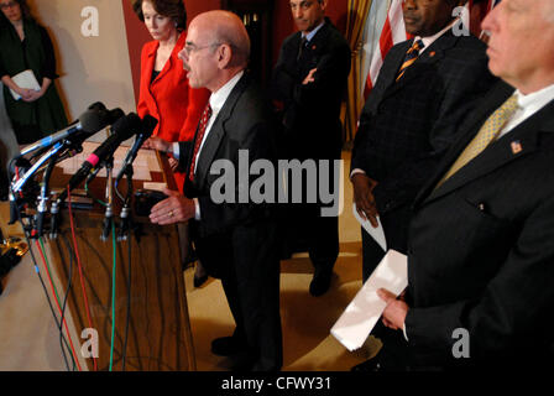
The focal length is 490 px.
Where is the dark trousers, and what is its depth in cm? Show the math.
Pixel: (252, 288)
Edges: (240, 225), (267, 370)
Apparent size = sqrt((267 - 240)^2 + (370 - 225)^2) = 147 px
Actual size: about 75.9 cm
Distance from the camera = focal length * actual size / apparent size = 490 * 75.9 / 147 = 253.0 cm
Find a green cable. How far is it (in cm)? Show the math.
Pixel: (113, 296)
Edges: (110, 370), (114, 222)
Apparent size = sqrt((114 - 110)^2 + (370 - 222)^2) = 148 px
Actual size: about 66.7 cm
Distance from the camera = focal length * actual size / apparent size = 490 * 66.7 / 148 = 220.8 cm
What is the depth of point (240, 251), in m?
2.440
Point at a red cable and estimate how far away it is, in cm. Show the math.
Pixel: (79, 270)
Edges: (67, 188), (97, 369)
Apparent size = sqrt((97 - 67)^2 + (369 - 188)^2) = 183 px
Actual size: about 77.9 cm
Distance from the camera = focal length * actual size / apparent size = 490 * 77.9 / 183 = 208.6 cm
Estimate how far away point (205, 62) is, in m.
2.282
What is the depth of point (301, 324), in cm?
333.1
